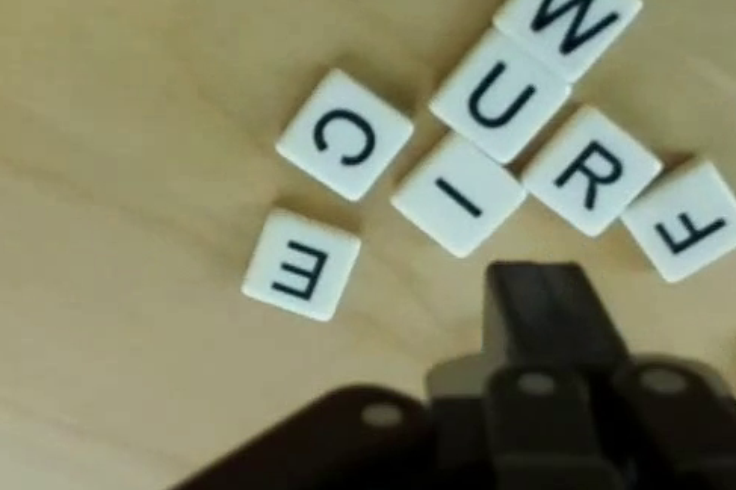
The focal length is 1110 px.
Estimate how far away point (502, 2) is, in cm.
19.1
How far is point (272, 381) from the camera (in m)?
0.23
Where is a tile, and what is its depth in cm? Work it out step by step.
Location: (345, 135)
Edge pixels: (302, 106), (387, 166)
Apparent size = √((387 - 302)² + (166 - 106)²) = 104 px
Physical size ≈ 1.9 cm
Distance = focal length × physical size / apparent size = 1110 × 1.9 / 104 = 20.3 cm
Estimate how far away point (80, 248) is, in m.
0.21
